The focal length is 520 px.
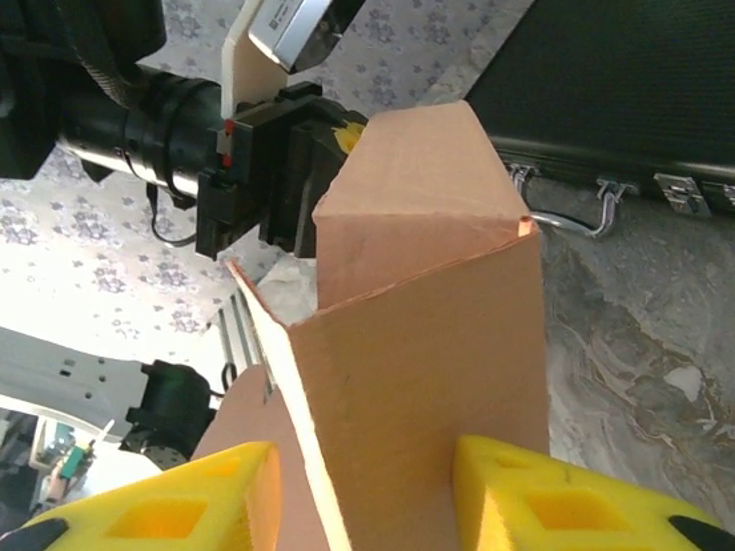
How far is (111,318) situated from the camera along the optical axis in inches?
30.09

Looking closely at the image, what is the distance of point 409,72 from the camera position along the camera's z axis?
29.43 inches

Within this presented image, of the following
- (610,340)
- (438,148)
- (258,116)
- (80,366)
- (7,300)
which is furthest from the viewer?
(7,300)

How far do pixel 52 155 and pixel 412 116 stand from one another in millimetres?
608

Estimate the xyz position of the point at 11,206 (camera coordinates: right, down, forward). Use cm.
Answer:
(-45.2, -8.7, 64.8)

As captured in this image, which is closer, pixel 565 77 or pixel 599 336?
pixel 599 336

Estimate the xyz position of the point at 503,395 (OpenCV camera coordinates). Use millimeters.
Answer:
(25, 22, 94)

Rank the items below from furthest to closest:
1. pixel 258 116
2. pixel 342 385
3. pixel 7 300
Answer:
1. pixel 7 300
2. pixel 258 116
3. pixel 342 385

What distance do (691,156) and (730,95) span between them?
0.143 ft

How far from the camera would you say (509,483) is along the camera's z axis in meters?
0.073

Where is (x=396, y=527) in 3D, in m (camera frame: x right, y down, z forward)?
(0.005, 0.044, 0.090)

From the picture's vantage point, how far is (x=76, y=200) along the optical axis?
0.671 m

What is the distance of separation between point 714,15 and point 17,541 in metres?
0.447

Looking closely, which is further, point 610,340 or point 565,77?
point 565,77

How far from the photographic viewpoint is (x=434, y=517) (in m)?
0.093

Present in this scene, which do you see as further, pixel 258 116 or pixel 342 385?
pixel 258 116

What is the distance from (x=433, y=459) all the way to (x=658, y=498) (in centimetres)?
3.4

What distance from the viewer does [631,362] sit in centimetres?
33.5

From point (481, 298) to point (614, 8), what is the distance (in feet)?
1.465

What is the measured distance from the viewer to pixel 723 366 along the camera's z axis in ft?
0.977

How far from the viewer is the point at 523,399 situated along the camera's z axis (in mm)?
98

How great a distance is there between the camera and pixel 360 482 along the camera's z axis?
8.4 centimetres

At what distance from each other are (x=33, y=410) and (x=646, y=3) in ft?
1.945
